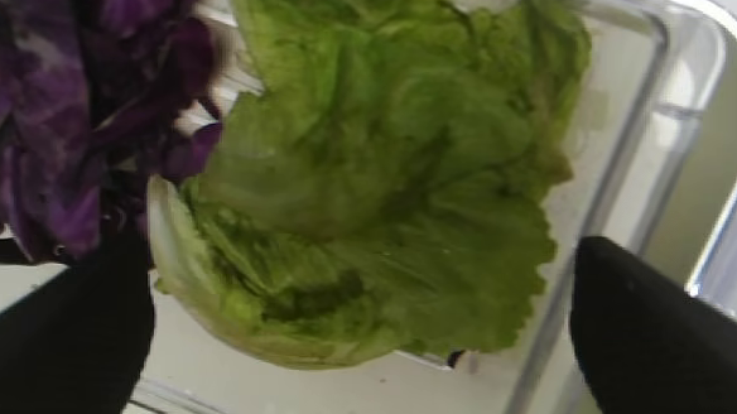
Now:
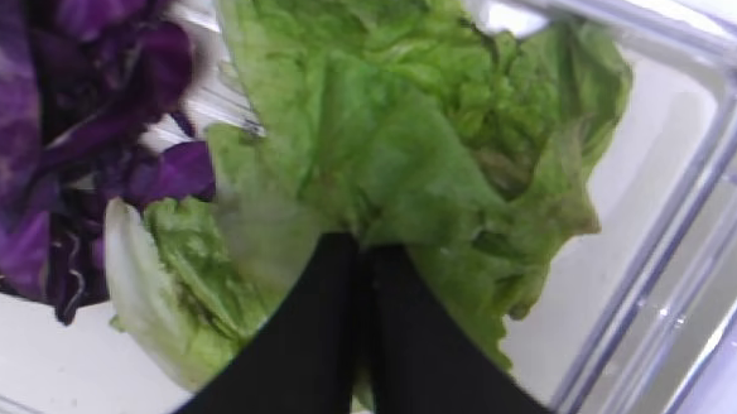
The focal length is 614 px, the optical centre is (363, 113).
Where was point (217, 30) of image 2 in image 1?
[234, 25]
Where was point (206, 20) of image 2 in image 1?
[224, 17]
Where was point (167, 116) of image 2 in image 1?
[196, 102]
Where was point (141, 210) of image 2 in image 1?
[178, 184]
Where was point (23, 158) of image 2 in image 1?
[75, 139]
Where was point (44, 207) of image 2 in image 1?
[95, 183]
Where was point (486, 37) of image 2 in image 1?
[463, 14]
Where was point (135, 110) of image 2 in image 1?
[169, 96]
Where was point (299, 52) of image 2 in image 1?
[302, 37]
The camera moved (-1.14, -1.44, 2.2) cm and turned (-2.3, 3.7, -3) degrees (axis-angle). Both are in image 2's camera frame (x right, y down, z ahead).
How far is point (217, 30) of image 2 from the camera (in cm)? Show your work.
Match in image 1: (234, 25)
Lens distortion: small
Without the rotation = (234, 25) rotated by (2.3, -3.7, 3) degrees = (197, -10)
Shift in y = -10 - 30 = -40 px
Pixels from centre = -10 - 113 = -123 px
Depth = (focal length · move down - pixels from centre · move ahead) / shift = (614 · (-1.44) - (-123) · 2.2) / (-40) = (-884.16 - (-270.6)) / (-40) = -613.56 / (-40) = 15.3 cm
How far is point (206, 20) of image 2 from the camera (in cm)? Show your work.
Match in image 1: (224, 17)
Lens distortion: small
Without the rotation = (224, 17) rotated by (2.3, -3.7, 3) degrees = (186, -19)
Shift in y = -19 - 20 = -39 px
Pixels from centre = -19 - 113 = -132 px
Depth = (focal length · move down - pixels from centre · move ahead) / shift = (614 · (-1.44) - (-132) · 2.2) / (-39) = (-884.16 - (-290.4)) / (-39) = -593.76 / (-39) = 15.2 cm
